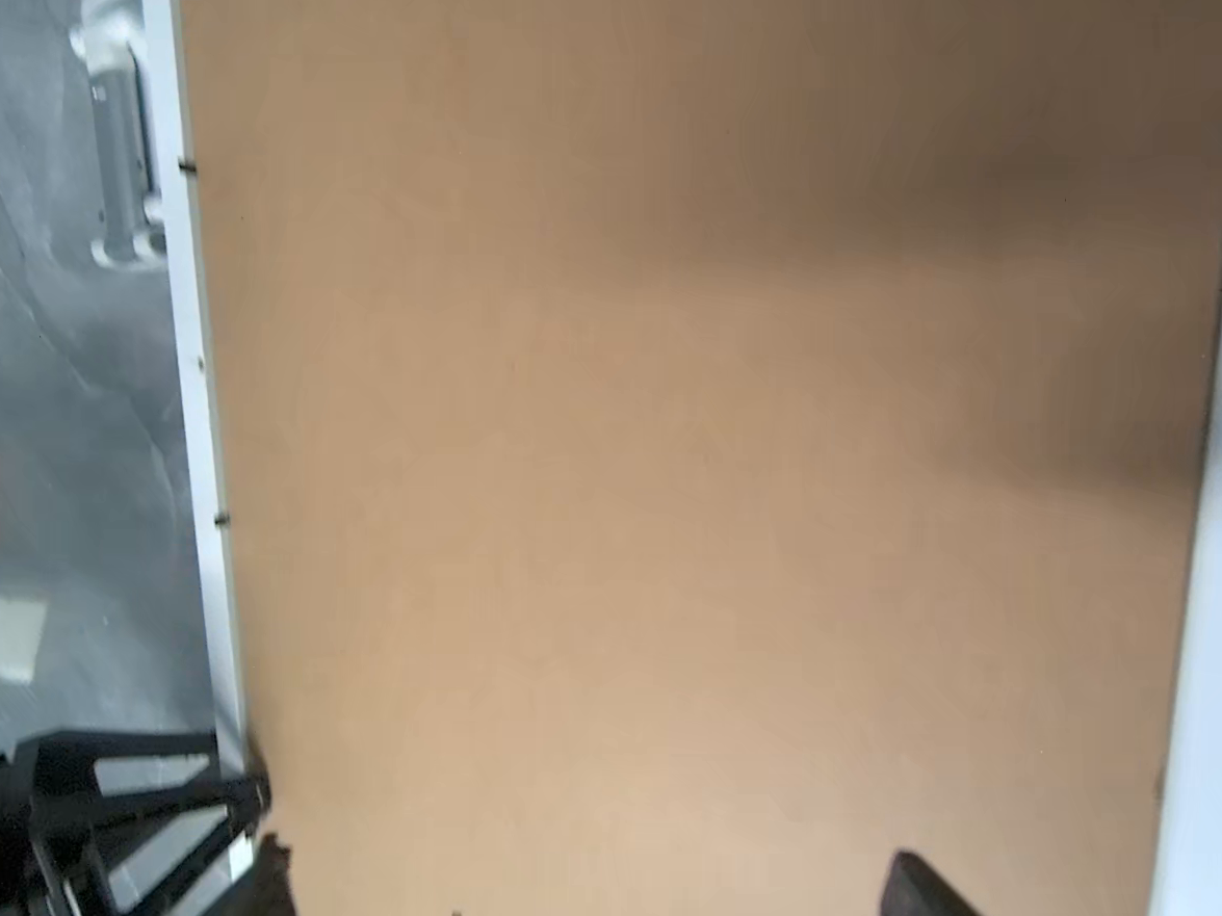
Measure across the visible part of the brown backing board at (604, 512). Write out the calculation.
Real span ≈ 30.1 cm
Edges: (231, 512), (1192, 512)
Apparent span = 1192 - 231 = 961 px
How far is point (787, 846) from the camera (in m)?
0.188
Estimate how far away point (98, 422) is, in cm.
37.7
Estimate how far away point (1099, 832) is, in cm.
15.2
